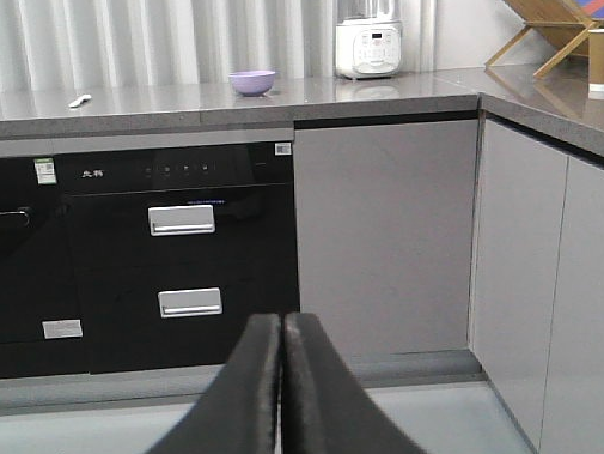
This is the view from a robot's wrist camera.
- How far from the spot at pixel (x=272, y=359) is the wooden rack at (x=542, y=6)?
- I get 181.4cm.
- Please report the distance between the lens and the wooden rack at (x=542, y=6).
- That's 165.9cm.
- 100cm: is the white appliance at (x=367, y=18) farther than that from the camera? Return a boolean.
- True
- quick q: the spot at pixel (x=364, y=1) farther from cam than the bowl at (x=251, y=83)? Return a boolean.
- True
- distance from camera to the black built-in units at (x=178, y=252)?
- Roughly 153.6cm from the viewpoint.
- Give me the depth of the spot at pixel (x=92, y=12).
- About 193.6cm.
